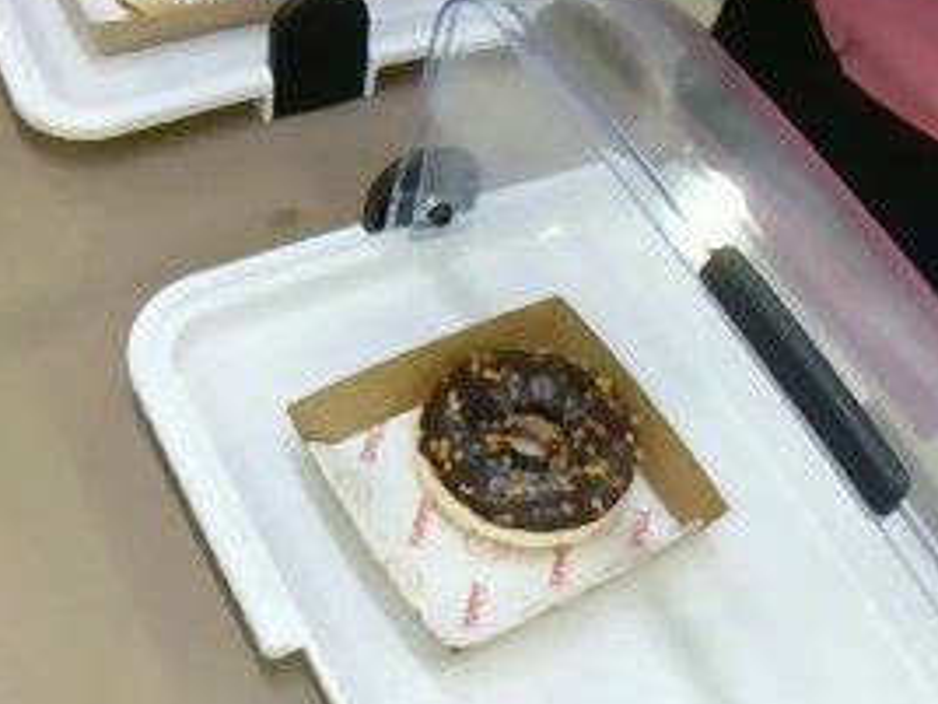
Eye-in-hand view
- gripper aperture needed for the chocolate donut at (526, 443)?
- about 0.091 m
